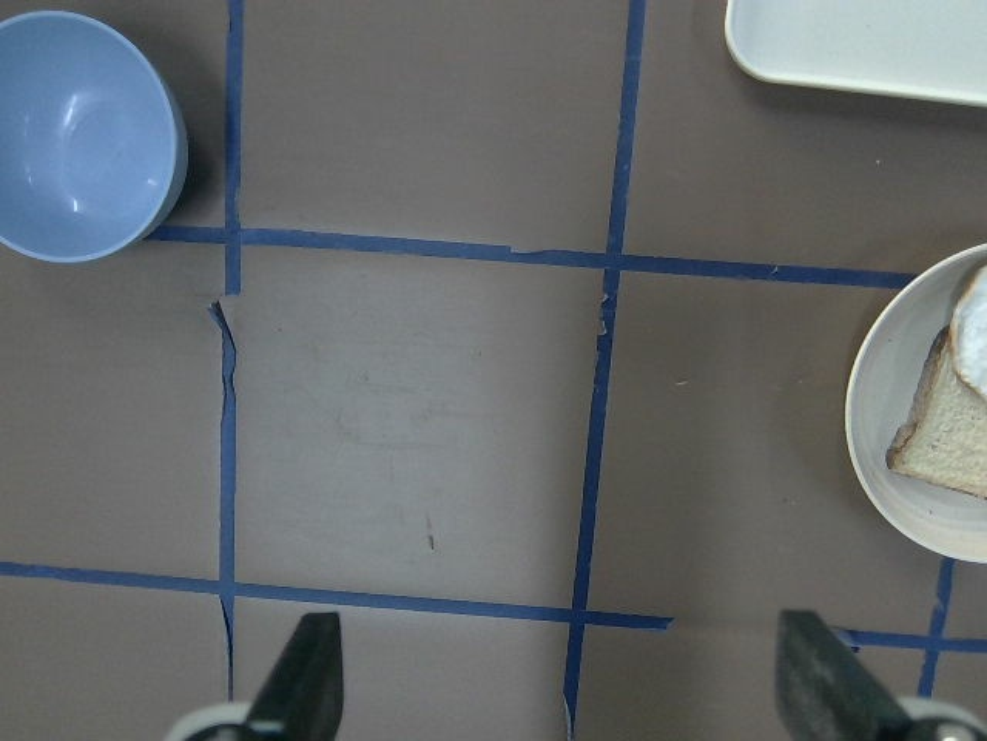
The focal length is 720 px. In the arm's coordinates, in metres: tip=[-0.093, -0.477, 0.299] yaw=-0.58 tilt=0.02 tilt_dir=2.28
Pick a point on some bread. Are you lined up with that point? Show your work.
Bread: pixel (941, 446)
Going straight down, the gripper lands at: (530, 412)
Offset right in the picture ≈ 0.253 m
Offset up in the picture ≈ -0.023 m
Picture right, in the arm's axes = (cos(yaw), sin(yaw)) = (cos(-0.58), sin(-0.58)) = (0.836, -0.548)
Picture up, in the arm's axes = (-sin(yaw), cos(yaw)) = (0.548, 0.836)
Move = offset right × picture right + offset up × picture up = 0.253 × (0.836, -0.548) + (-0.023) × (0.548, 0.836) = (0.199, -0.158) m
Target = tip + move = (-0.093, -0.477) + (0.199, -0.158) = (0.106, -0.635) m
Length of the move = √(0.199² + (-0.158)²) = 0.254 m
Lined up (within 0.02 m)? 0.254 ≥ 0.02, so no
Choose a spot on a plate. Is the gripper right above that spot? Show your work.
Plate: pixel (941, 517)
Going straight down, the gripper lands at: (530, 412)
Offset right in the picture ≈ 0.262 m
Offset up in the picture ≈ -0.072 m
Picture right, in the arm's axes = (cos(yaw), sin(yaw)) = (cos(-0.58), sin(-0.58)) = (0.836, -0.548)
Picture up, in the arm's axes = (-sin(yaw), cos(yaw)) = (0.548, 0.836)
Move = offset right × picture right + offset up × picture up = 0.262 × (0.836, -0.548) + (-0.072) × (0.548, 0.836) = (0.180, -0.204) m
Target = tip + move = (-0.093, -0.477) + (0.180, -0.204) = (0.087, -0.681) m
Length of the move = √(0.180² + (-0.204)²) = 0.272 m
Lined up (within 0.02 m)? 0.272 ≥ 0.02, so no
